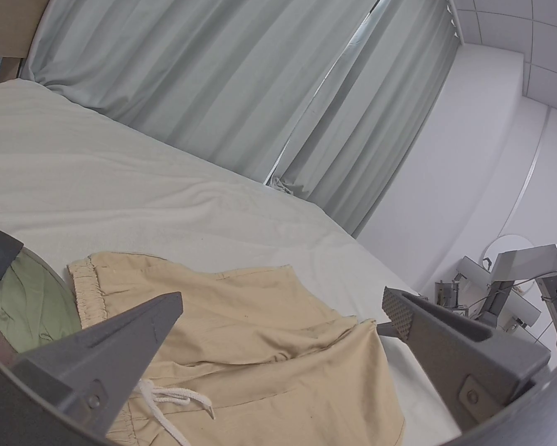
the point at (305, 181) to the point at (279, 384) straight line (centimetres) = 138
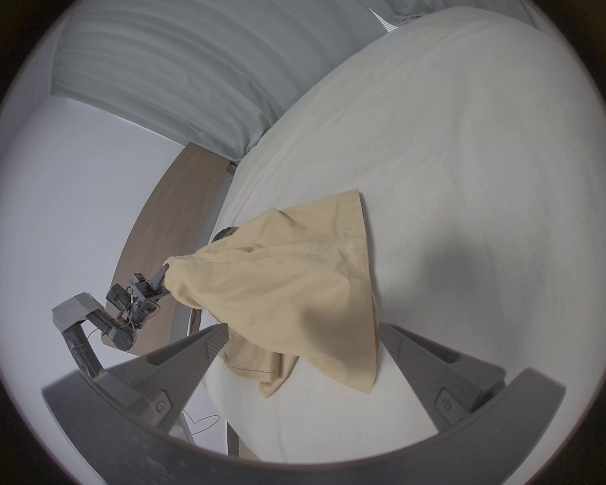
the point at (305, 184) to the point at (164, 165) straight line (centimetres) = 128
